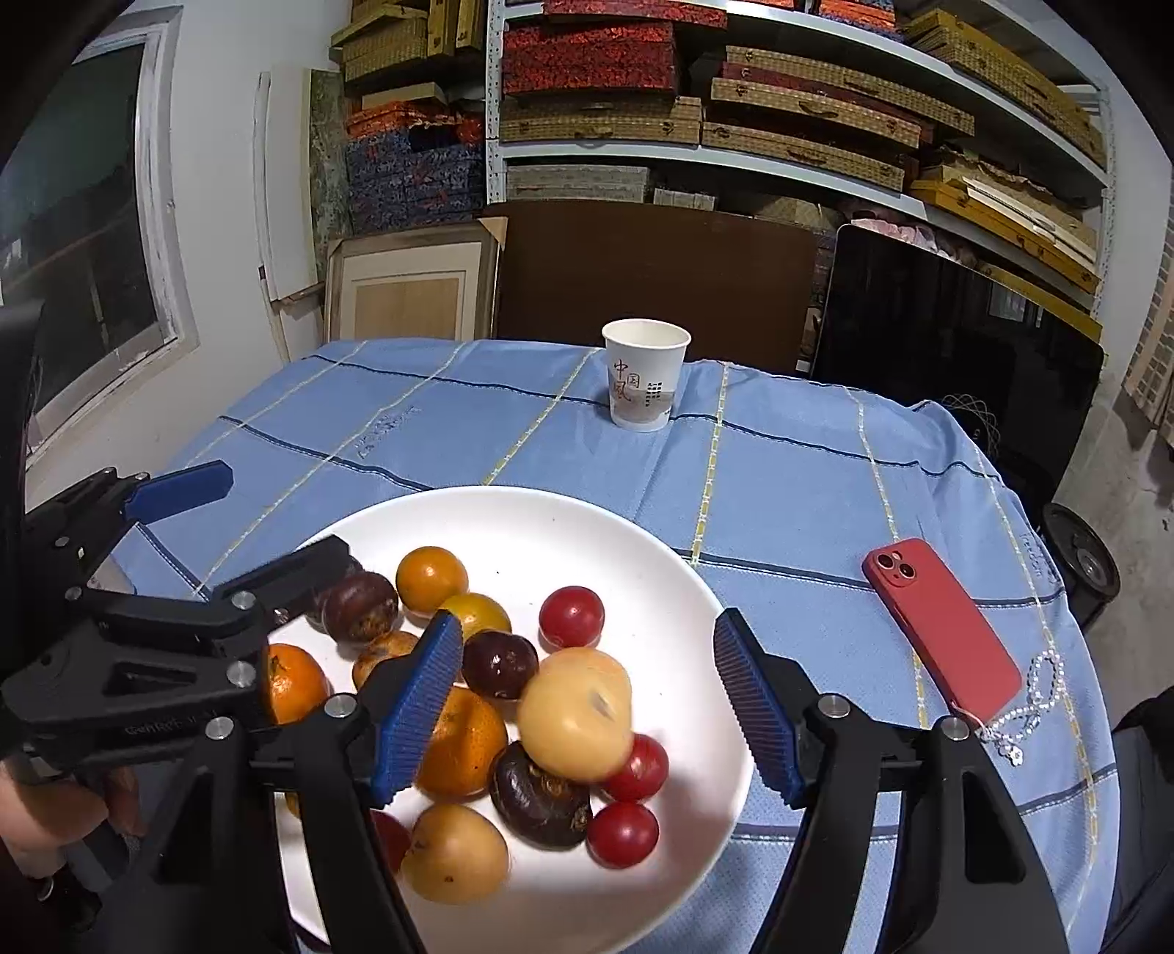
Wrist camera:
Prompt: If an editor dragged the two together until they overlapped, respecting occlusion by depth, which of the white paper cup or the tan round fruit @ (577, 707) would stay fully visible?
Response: the tan round fruit

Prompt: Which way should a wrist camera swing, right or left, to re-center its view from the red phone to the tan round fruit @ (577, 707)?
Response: left

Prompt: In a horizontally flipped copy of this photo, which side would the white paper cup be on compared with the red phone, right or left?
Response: right

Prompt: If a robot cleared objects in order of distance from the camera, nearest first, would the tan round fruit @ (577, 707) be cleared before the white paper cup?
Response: yes

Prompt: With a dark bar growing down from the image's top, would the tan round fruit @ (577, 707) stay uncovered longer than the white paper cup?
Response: yes

